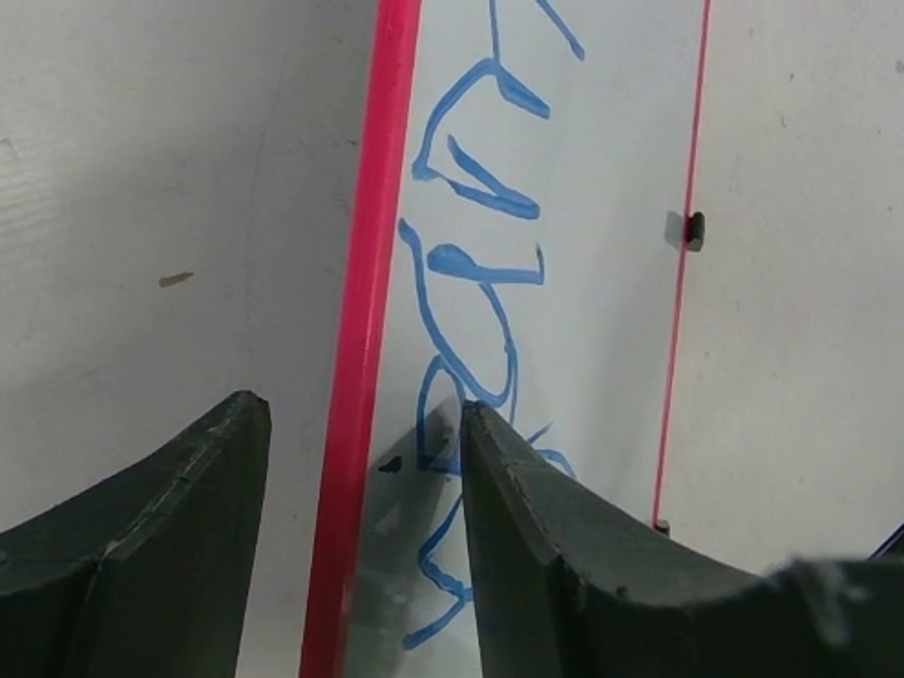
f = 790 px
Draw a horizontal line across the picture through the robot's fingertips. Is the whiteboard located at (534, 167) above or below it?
Above.

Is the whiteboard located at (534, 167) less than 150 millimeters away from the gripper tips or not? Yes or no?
Yes.

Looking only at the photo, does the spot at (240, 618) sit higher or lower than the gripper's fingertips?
Lower.

